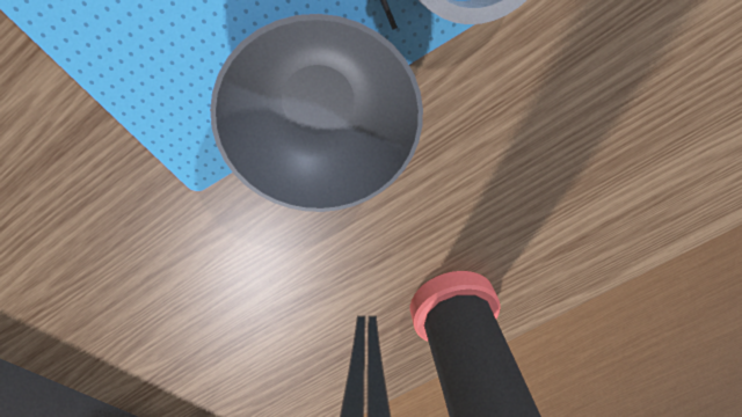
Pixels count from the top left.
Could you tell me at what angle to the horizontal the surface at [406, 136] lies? 72°.
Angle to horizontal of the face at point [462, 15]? 0°.
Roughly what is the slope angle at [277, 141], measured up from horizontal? 39°.
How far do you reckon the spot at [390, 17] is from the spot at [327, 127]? 86 mm.
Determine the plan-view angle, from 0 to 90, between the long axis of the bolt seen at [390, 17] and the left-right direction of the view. 64°.
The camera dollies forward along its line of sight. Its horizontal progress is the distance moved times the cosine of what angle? 54°.
